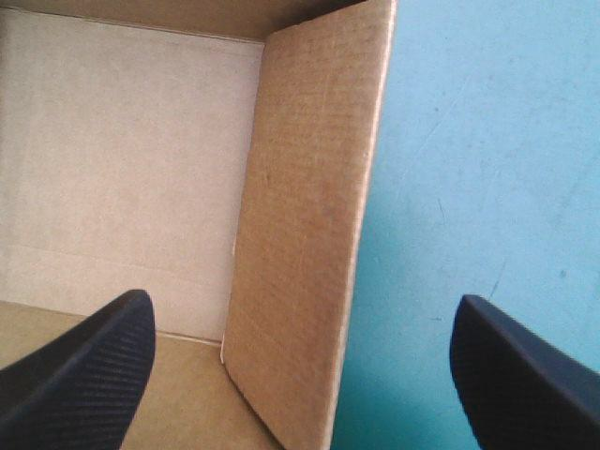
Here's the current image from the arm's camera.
how far is the hand from the box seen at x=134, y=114 at the finger tips
Answer: It measures 201 mm.
